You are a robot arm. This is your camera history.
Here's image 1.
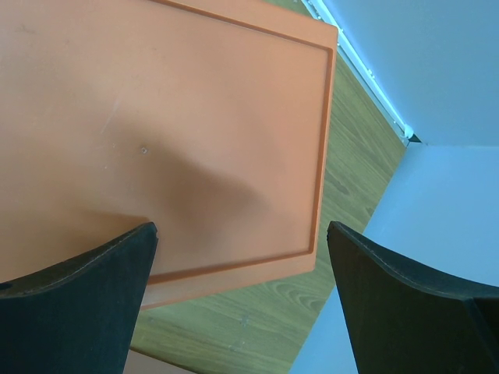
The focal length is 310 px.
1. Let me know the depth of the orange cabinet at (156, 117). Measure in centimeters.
14.5
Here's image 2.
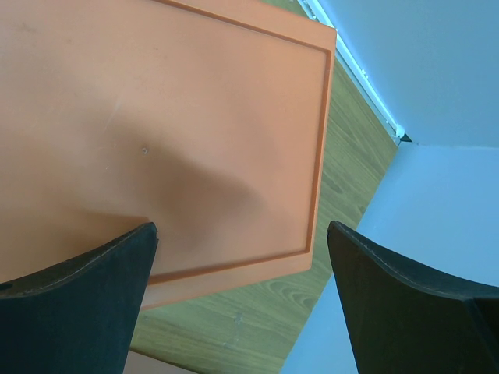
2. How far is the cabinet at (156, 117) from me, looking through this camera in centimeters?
14.4
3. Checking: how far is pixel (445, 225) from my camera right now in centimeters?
43.8
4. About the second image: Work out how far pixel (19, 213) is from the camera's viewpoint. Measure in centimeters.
12.1
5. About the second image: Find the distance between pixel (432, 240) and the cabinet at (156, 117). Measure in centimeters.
44.1
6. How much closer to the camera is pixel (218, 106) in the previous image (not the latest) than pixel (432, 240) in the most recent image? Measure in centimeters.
28.1
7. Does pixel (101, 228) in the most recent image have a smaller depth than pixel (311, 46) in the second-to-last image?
Yes.
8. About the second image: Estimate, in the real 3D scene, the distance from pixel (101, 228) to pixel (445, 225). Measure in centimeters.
46.1
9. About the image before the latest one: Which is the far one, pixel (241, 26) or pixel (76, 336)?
pixel (241, 26)
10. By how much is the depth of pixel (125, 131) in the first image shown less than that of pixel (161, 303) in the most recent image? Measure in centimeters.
2.1
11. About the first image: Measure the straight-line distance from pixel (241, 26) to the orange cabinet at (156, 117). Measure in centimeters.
6.6
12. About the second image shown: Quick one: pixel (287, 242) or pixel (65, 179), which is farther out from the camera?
pixel (287, 242)
